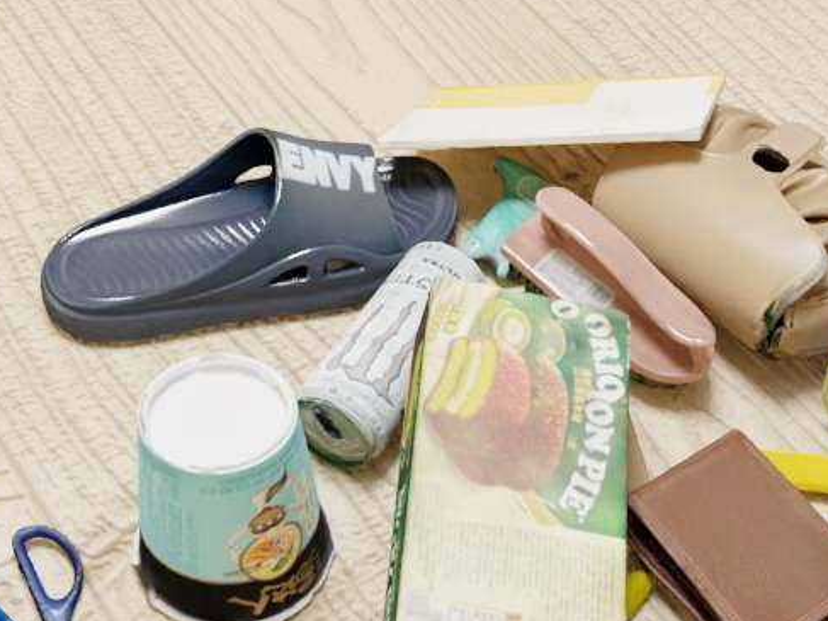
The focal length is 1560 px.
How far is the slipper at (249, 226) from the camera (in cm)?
95.9
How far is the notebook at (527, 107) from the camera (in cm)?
102.3
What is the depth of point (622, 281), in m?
0.910
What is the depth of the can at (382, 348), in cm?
91.6
